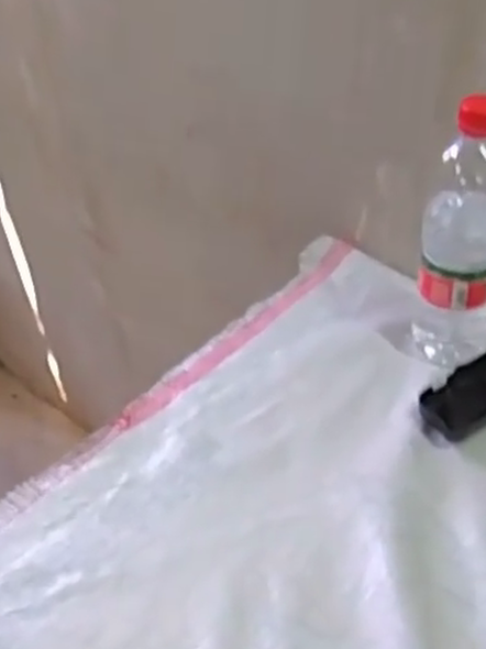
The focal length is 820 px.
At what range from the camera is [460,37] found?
2.133ft

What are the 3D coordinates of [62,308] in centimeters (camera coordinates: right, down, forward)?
(-31.0, -2.3, 147.5)

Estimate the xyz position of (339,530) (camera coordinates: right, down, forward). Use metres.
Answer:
(0.069, 0.148, 0.576)

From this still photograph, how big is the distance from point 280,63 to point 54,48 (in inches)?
14.77

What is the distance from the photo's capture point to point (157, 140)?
99.8cm

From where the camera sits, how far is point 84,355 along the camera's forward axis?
1.52m

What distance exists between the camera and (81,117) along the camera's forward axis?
3.571 feet

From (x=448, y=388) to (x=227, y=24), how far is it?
16.06 inches

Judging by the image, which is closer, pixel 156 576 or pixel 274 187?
pixel 156 576

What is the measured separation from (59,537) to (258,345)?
25.1 centimetres

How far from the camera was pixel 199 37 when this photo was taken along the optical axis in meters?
0.86

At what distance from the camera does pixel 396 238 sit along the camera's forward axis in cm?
80.5

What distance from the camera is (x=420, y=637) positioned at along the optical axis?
0.51 metres

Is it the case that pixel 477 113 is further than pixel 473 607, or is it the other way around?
pixel 477 113

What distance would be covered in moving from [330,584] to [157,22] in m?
0.61

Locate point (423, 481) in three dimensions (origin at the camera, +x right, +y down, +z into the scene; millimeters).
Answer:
(136, 117, 603)

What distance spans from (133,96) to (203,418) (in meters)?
0.47

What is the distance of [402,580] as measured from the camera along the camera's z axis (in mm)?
535

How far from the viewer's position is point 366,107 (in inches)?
29.67

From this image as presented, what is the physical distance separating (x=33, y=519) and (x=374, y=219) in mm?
430

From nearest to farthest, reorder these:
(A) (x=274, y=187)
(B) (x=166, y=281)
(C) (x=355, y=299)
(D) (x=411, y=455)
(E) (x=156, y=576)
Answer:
1. (E) (x=156, y=576)
2. (D) (x=411, y=455)
3. (C) (x=355, y=299)
4. (A) (x=274, y=187)
5. (B) (x=166, y=281)

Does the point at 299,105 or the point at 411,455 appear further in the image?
the point at 299,105

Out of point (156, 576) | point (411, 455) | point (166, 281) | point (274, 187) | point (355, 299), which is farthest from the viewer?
point (166, 281)
